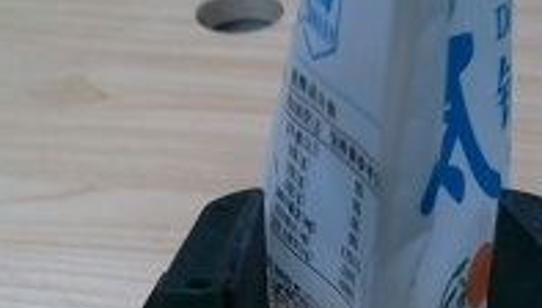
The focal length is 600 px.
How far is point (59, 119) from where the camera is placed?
0.925ft

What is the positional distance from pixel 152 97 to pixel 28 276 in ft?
0.353

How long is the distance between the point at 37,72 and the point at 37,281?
0.453 ft

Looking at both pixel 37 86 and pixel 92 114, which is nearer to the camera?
pixel 92 114

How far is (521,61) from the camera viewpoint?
29.4 centimetres

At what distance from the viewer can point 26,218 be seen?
0.235m

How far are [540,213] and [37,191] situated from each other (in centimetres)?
20.6

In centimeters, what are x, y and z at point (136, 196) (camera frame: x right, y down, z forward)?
(-5.2, 1.7, 23.9)

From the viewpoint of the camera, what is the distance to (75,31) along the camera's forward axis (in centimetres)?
34.3

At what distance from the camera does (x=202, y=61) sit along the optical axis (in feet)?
1.025

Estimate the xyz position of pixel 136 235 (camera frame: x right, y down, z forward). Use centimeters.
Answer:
(-4.9, 3.0, 22.3)

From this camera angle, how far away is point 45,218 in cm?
23.4

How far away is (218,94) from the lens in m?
0.289

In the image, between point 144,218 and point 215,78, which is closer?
point 144,218

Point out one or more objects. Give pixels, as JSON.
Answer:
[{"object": "white pouch", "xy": [389, 204]}]

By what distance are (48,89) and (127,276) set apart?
0.131 meters

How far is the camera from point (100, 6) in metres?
0.363
